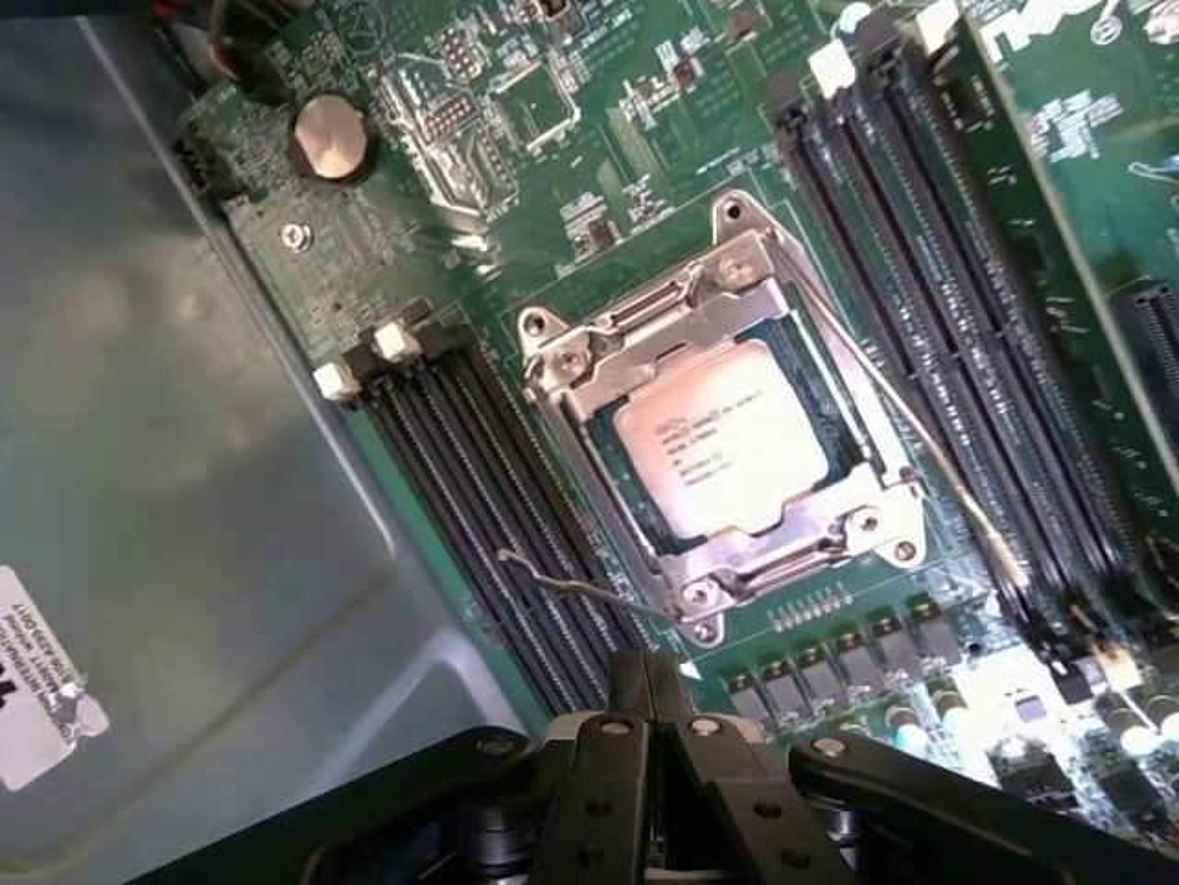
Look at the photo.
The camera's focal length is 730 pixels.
Between the cpu at (x=724, y=439) and the green motherboard at (x=608, y=109), the distance is three inches.
